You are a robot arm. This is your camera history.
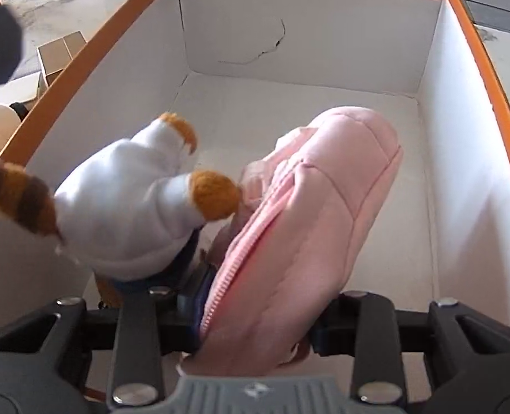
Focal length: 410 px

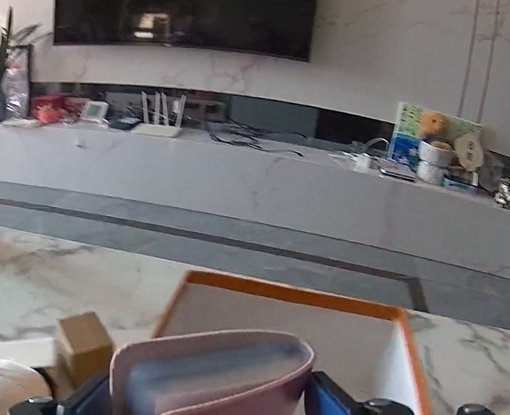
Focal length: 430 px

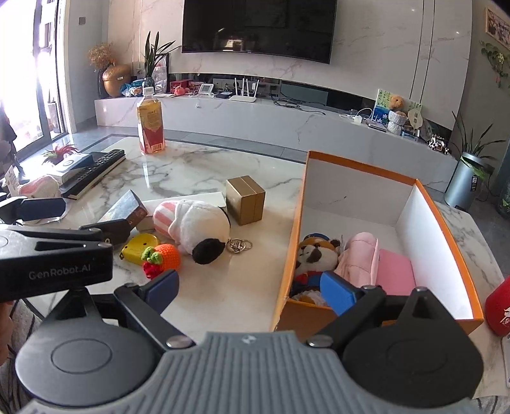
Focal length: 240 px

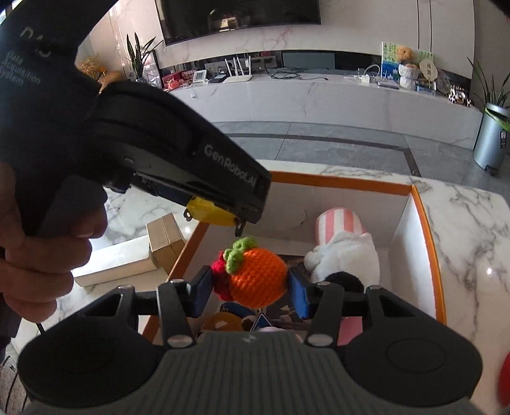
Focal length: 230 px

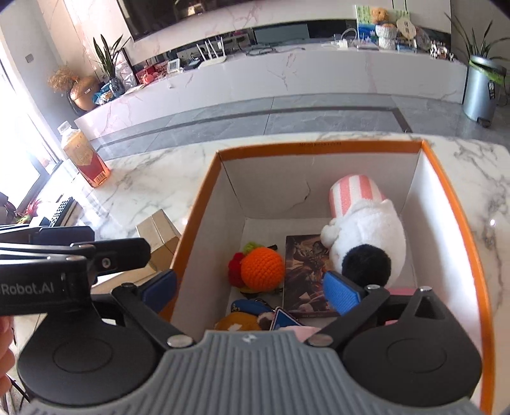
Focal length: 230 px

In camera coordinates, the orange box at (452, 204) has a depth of 13.7 cm.
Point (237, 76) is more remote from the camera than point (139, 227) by 111.9 cm.
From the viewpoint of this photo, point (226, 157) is 23.6 cm away.
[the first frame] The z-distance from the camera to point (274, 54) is 33.3 cm.
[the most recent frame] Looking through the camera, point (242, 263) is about 21.6 cm away.
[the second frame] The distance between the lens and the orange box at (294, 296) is 40.4 cm.
